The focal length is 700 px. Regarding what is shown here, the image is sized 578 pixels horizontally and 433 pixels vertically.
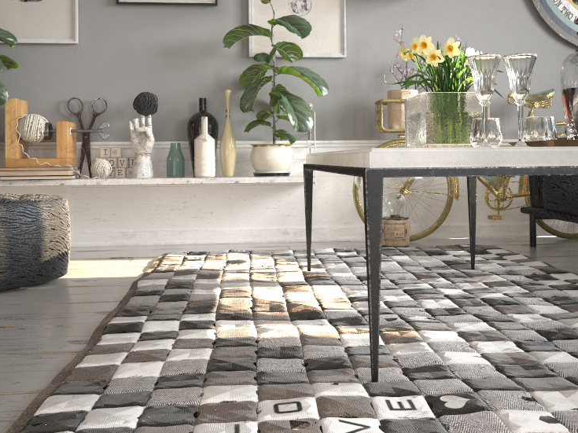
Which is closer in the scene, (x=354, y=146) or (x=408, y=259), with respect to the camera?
(x=408, y=259)

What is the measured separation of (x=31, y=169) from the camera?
375 centimetres

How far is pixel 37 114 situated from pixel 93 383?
9.38 feet

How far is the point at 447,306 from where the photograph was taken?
2.21 meters

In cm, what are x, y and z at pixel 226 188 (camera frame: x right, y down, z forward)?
(-37, -17, 412)

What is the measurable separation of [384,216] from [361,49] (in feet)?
3.52

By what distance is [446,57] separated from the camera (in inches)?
81.9

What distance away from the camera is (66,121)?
377 centimetres

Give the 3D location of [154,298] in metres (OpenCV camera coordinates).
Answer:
(-0.45, 0.27, 2.41)

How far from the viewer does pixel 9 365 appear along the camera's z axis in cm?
174

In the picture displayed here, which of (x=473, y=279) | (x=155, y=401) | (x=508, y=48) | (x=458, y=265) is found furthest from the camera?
(x=508, y=48)

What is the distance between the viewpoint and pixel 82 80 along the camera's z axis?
4012mm

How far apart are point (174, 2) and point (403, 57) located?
2185mm

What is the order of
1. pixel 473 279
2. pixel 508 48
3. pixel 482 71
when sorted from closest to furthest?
pixel 482 71 → pixel 473 279 → pixel 508 48

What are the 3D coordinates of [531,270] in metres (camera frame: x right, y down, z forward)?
(0.98, 0.22, 2.81)

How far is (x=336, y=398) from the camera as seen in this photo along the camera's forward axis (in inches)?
53.3

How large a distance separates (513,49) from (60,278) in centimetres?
291

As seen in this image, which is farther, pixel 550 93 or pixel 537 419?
pixel 550 93

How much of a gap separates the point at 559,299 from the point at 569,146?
2.81ft

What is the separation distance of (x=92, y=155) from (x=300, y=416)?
3.08 m

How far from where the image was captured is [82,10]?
3979 millimetres

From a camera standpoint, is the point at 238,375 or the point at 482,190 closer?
the point at 238,375

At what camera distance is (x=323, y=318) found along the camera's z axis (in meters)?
2.08
